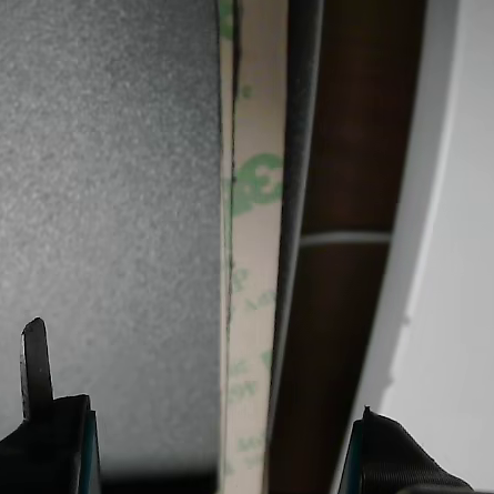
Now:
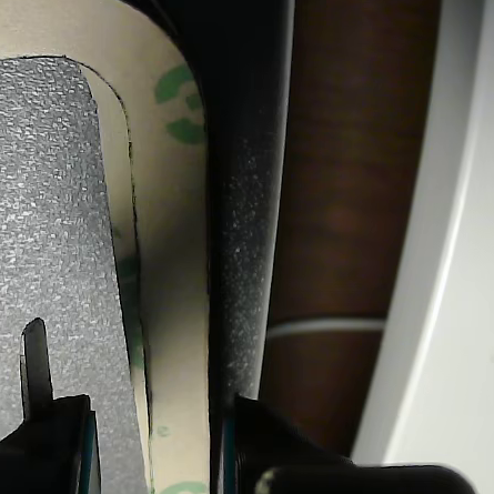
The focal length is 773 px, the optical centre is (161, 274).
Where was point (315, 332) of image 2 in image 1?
[331, 244]
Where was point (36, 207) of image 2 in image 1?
out of view
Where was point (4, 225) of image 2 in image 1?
out of view
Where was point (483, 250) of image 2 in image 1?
[484, 56]
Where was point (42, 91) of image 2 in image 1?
out of view
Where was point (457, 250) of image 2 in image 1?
[463, 55]
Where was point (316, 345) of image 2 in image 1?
[333, 258]
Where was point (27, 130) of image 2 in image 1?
out of view
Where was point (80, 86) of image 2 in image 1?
out of view
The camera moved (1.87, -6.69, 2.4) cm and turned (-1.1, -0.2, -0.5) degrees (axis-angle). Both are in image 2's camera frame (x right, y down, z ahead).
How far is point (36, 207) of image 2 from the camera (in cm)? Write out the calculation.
Same point in image 1: out of view, so can't triangulate
Estimated depth ≈ 14.0 cm
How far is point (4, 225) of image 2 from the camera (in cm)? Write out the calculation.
Same point in image 1: out of view, so can't triangulate
Estimated depth ≈ 14.2 cm
